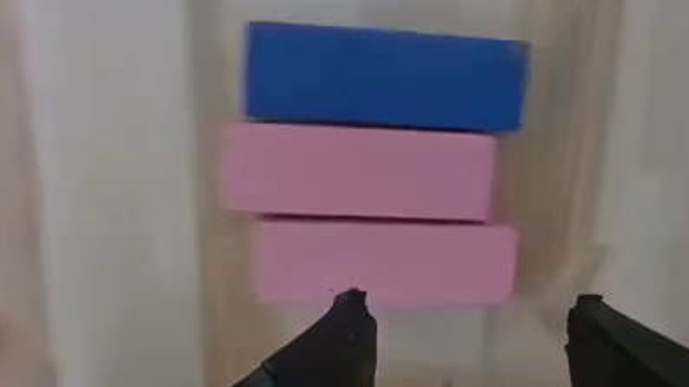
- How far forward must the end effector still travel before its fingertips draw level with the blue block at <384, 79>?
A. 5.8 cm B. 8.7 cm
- A. 5.8 cm
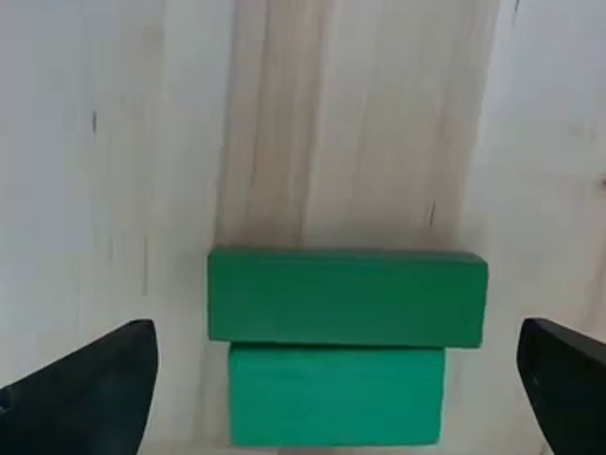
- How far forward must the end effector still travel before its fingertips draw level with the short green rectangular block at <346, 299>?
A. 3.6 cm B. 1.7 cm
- A. 3.6 cm
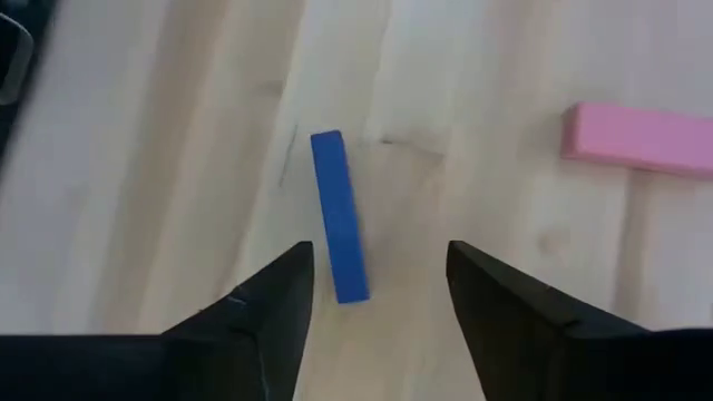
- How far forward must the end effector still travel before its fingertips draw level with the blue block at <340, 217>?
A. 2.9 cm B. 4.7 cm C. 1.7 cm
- B. 4.7 cm
